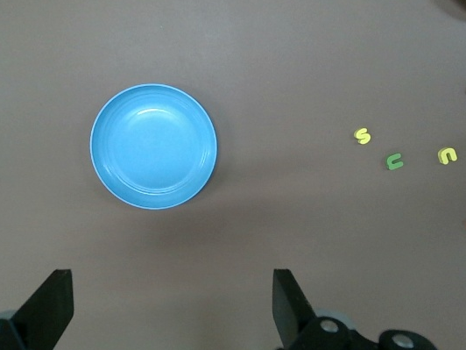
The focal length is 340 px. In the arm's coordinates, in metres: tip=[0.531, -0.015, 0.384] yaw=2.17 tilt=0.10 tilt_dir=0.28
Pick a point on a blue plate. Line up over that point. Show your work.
Blue plate: at (152, 141)
Going straight down, the gripper lands at: (196, 143)
Gap right in the picture ≈ -0.069 m
Gap up in the picture ≈ 0.005 m
Picture right, in the arm's axes = (cos(yaw), sin(yaw)) = (cos(2.17), sin(2.17)) = (-0.564, 0.826)
Picture up, in the arm's axes = (-sin(yaw), cos(yaw)) = (-0.826, -0.564)
Move = gap right · picture right + gap up · picture up = -0.069 · (-0.564, 0.826) + 0.005 · (-0.826, -0.564) = (0.035, -0.060) m
New position = tip + move = (0.531, -0.015) + (0.035, -0.060) = (0.566, -0.075) m
Length of the move = √(0.035² + (-0.060)²) = 0.069 m
Already lined up (within 0.02 m)? 0.069 ≥ 0.02, so no
